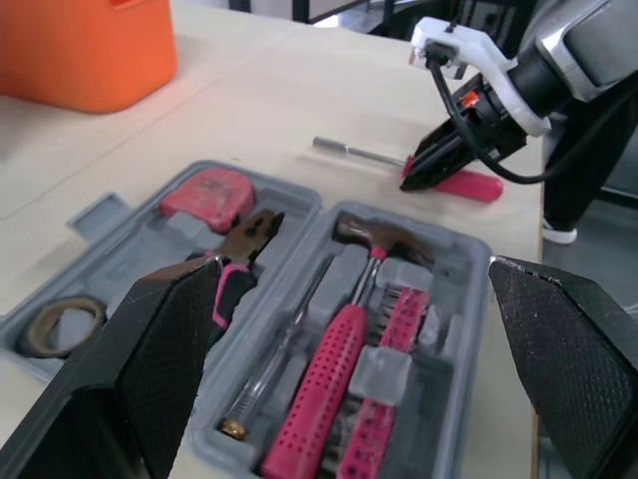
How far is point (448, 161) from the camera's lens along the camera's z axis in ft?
1.04

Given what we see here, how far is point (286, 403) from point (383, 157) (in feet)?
0.84

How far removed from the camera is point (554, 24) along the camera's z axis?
0.25 meters

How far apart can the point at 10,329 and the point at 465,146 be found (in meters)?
0.32

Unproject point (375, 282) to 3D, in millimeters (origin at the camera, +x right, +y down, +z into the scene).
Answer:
(35, 28, 259)

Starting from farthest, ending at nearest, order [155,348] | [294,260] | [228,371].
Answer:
[294,260]
[228,371]
[155,348]

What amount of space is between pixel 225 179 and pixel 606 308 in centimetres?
28.4

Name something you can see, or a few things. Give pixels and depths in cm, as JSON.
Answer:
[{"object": "tape roll", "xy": [45, 323], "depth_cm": 22.5}, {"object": "hammer", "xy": [349, 330], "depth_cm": 22.5}, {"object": "pink tape measure", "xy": [204, 195], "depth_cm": 30.0}, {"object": "pliers", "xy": [234, 250], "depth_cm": 26.5}]

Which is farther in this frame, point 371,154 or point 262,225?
point 371,154

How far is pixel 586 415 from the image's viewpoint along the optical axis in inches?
2.57

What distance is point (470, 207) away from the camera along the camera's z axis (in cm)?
34.2

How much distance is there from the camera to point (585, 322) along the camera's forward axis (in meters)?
0.07

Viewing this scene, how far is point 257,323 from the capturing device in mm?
223

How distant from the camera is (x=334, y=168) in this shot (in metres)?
0.37

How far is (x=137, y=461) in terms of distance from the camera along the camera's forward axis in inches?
2.48

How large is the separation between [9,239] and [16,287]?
53 mm

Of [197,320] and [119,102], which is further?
[119,102]

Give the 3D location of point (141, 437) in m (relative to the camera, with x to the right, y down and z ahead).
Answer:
(-0.029, 0.031, 0.061)
